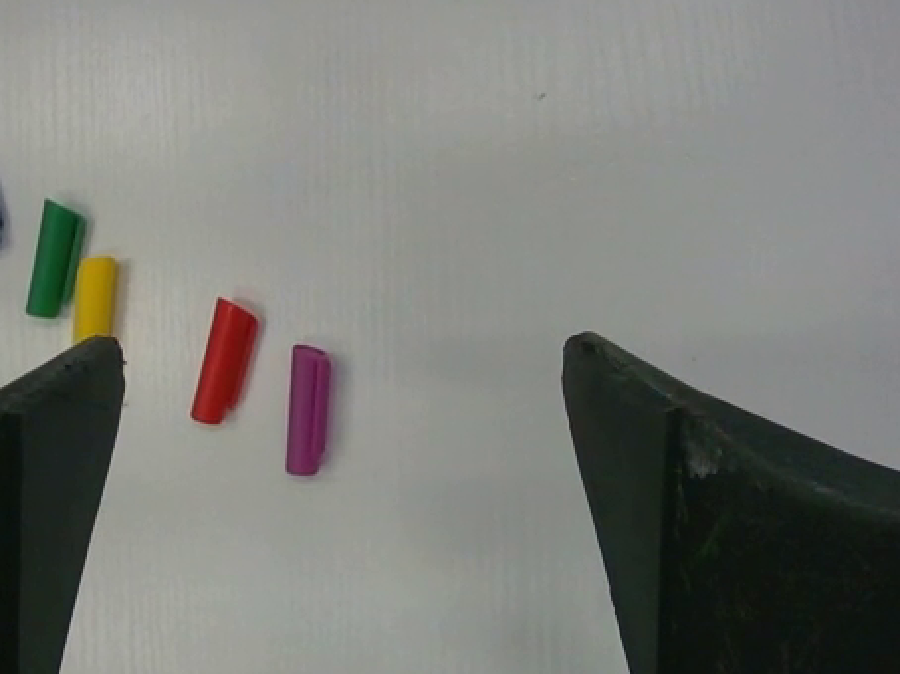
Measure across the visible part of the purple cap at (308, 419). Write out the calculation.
Real size ≈ 4.1 cm
Endpoints: (305, 475), (312, 348)
Apparent size = √((312 - 305)² + (475 - 348)²) = 127 px
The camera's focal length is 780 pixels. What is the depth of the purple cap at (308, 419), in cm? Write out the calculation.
Distance from the camera = focal length × real size / apparent size = 780 × 4.1 / 127 = 25.2 cm
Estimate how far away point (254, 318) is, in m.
0.265
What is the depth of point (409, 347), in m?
0.257
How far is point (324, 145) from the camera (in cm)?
26.7
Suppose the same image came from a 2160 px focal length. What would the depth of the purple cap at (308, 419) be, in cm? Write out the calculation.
Distance from the camera = focal length × real size / apparent size = 2160 × 4.1 / 127 = 69.7 cm
